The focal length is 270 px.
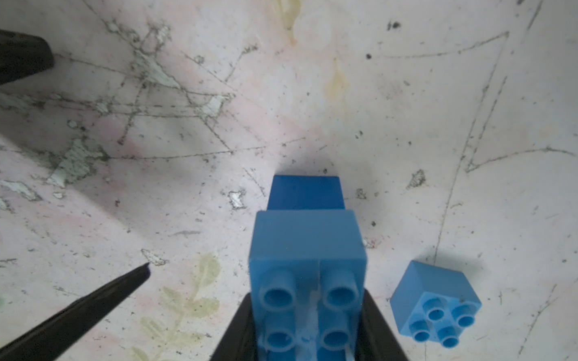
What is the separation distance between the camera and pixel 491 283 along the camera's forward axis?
158 millimetres

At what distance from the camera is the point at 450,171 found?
0.412 ft

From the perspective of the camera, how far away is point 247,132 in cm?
12.3

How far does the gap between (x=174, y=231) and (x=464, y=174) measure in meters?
0.149

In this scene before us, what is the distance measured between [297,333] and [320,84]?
84mm

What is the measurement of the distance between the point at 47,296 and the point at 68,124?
0.117 meters

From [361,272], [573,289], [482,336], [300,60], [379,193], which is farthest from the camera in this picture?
[482,336]

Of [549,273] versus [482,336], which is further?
[482,336]

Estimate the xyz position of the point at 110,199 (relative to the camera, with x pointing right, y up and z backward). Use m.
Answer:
(-0.090, -0.008, -0.145)

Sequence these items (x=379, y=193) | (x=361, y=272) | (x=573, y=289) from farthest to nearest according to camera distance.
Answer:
(x=573, y=289) → (x=379, y=193) → (x=361, y=272)

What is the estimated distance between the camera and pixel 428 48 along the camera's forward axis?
0.101 metres

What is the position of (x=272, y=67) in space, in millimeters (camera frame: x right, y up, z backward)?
(-7, 44, -108)

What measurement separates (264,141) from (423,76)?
72 millimetres

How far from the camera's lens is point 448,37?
0.323 feet

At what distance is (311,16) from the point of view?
0.322 ft

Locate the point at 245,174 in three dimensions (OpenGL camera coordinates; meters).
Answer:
(-0.021, 0.004, -0.133)

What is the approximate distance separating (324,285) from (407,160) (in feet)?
0.251

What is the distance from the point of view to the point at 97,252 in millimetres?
163

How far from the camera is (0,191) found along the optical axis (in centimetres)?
14.7

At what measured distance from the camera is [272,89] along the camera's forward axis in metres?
0.113

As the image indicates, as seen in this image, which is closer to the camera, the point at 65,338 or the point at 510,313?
the point at 65,338

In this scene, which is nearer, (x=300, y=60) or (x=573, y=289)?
(x=300, y=60)

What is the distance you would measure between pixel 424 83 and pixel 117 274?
0.189m
